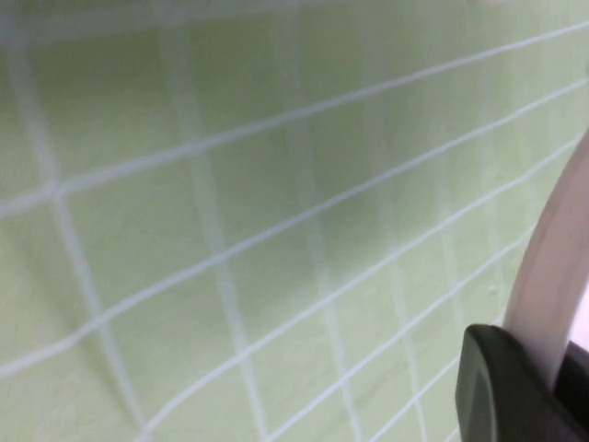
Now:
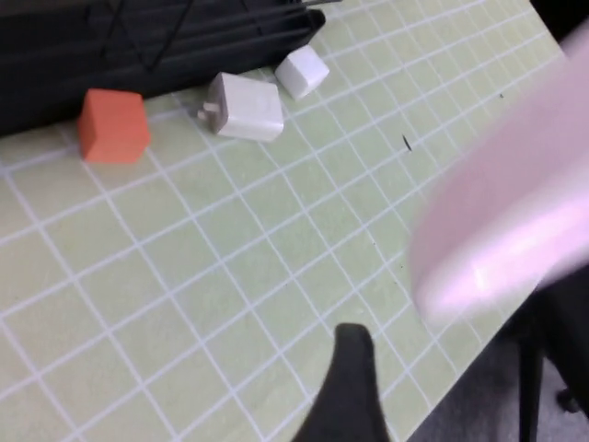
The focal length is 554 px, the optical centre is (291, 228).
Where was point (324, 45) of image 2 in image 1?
out of view
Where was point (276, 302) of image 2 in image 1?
[399, 255]
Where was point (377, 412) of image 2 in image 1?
on the gripper
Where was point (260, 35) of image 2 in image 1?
out of view
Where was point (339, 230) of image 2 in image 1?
[481, 170]
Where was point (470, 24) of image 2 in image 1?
out of view
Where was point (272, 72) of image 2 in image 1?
out of view
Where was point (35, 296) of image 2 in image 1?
[97, 176]
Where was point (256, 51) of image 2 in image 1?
out of view
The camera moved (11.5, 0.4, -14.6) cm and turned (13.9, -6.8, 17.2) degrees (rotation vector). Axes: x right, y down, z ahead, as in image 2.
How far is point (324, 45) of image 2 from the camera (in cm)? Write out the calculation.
In image 1: out of view, so can't triangulate
Depth ≈ 57.0 cm
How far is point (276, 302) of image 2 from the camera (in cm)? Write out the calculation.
In image 1: (399, 255)
Lens distortion: small
Without the rotation = (399, 255) rotated by (-13.9, 6.8, -17.2) degrees = (498, 349)
Shift in x = 498 - 276 = 222 px
Pixels from centre = 498 - 291 = 207 px
Depth = (focal length · move right - pixels from centre · move ahead) / shift = (554 · 11.5 - 207 · (-14.6)) / 222 = (6371 - (-3022.2)) / 222 = 9393.2 / 222 = 42.3 cm
